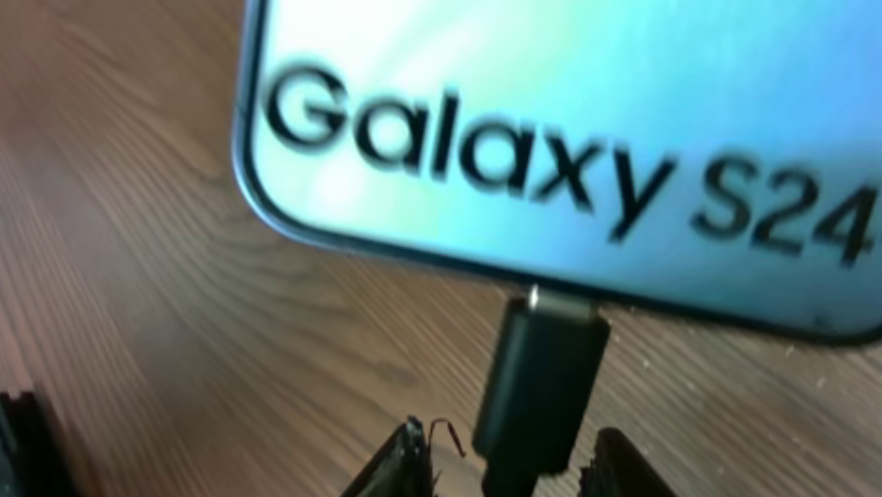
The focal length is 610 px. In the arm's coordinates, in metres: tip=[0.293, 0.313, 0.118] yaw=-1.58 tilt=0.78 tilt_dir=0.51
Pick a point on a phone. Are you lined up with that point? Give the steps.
Phone: at (638, 100)
Going straight down, the gripper lands at: (690, 413)
Error right in the picture ≈ 0.031 m, ignoring height (the point only appears left of the landing spot because of the viewpoint)
Error up in the picture ≈ 0.037 m
Picture right, in the arm's axes = (cos(yaw), sin(yaw)) = (cos(-1.58), sin(-1.58)) = (-0.009, -1.000)
Picture up, in the arm's axes = (-sin(yaw), cos(yaw)) = (1.000, -0.009)
Move = error right · picture right + error up · picture up = 0.031 · (-0.009, -1.000) + 0.037 · (1.000, -0.009) = (0.037, -0.031) m
New position = tip + move = (0.293, 0.313) + (0.037, -0.031) = (0.330, 0.282) m
Length of the move = √(0.037² + (-0.031)²) = 0.048 m
Lined up (within 0.02 m)? 0.048 ≥ 0.02, so no
